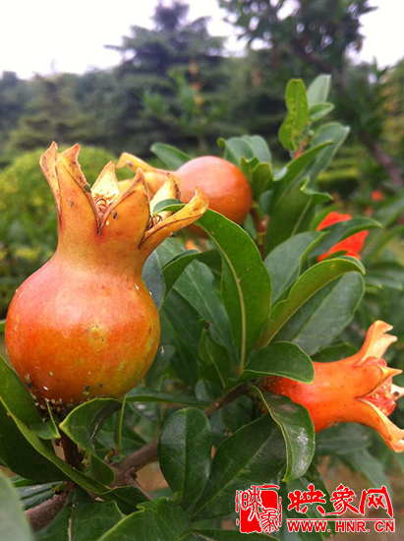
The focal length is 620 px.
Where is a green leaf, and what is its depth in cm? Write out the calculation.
Location: (239, 281)
Endpoints: (223, 216), (243, 366)
Apparent size = sqrt((243 - 223)**2 + (366 - 216)**2) = 151 px
Physical size ~ 4.1 cm
Distance = focal length * physical size / apparent size = 620 * 4.1 / 151 = 16.8 cm
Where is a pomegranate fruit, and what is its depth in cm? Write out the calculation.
Location: (92, 287)
Endpoints: (61, 409), (112, 163)
Apparent size = sqrt((112 - 61)**2 + (409 - 163)**2) = 251 px
Physical size ~ 5.5 cm
Distance = focal length * physical size / apparent size = 620 * 5.5 / 251 = 13.6 cm
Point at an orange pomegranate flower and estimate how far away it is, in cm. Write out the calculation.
Location: (346, 243)
Endpoints: (325, 216), (360, 258)
Apparent size = sqrt((360 - 325)**2 + (258 - 216)**2) = 55 px
Physical size ~ 2.5 cm
Distance = focal length * physical size / apparent size = 620 * 2.5 / 55 = 28.2 cm
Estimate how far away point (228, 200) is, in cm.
20.3
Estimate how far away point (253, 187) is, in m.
0.219
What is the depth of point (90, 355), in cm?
13.1
